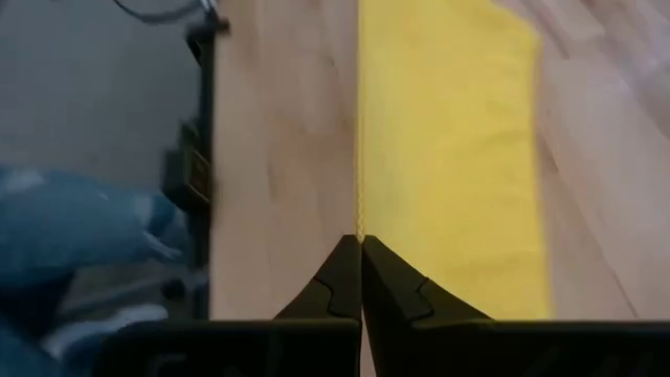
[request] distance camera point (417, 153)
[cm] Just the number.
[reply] 31.9
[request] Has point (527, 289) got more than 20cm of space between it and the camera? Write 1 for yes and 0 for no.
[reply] 1
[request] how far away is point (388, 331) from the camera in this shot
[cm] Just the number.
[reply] 7.4
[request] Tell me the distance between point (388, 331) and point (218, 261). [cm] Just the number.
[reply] 25.5
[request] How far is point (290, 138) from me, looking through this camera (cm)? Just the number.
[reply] 35.4
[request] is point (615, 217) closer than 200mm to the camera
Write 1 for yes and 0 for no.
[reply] 0
